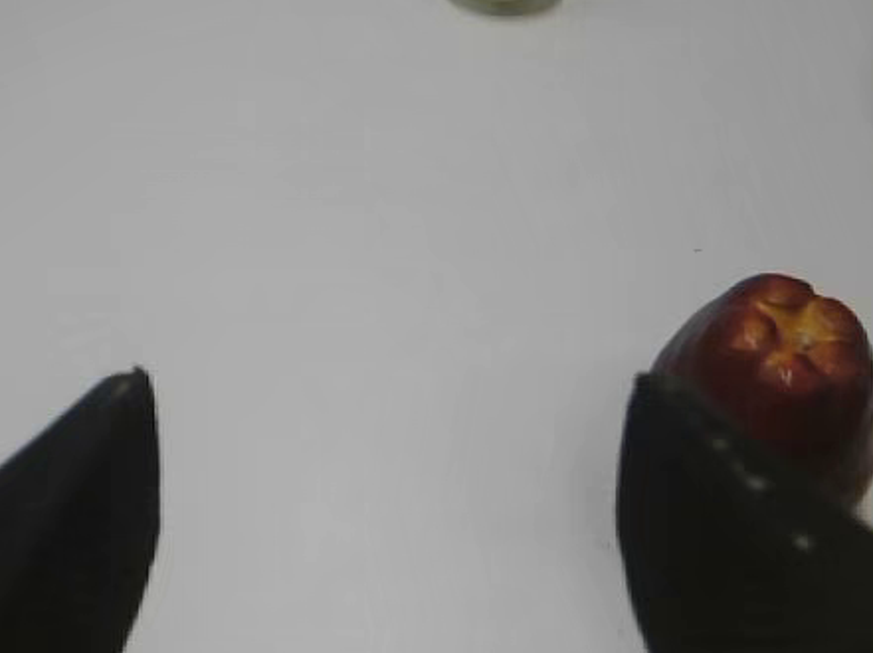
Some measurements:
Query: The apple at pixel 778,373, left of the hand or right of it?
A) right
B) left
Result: A) right
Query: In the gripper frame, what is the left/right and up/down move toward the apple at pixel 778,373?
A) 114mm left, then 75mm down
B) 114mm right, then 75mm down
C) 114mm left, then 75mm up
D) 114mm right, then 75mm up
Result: B) 114mm right, then 75mm down
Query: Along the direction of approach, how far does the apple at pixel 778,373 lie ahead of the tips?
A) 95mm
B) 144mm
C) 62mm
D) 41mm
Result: B) 144mm
